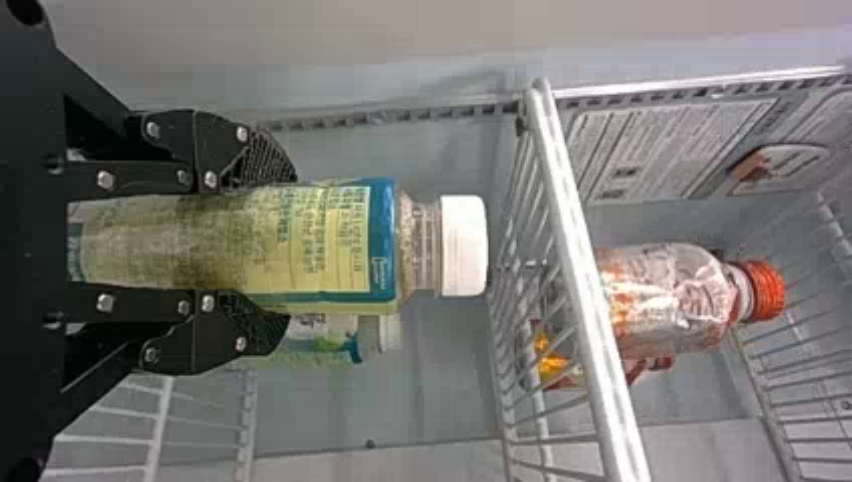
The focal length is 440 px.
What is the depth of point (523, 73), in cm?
26.5
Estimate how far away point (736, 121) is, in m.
0.318
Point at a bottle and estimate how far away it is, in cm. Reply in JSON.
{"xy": [332, 246], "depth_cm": 14.6}
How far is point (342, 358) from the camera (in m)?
0.362
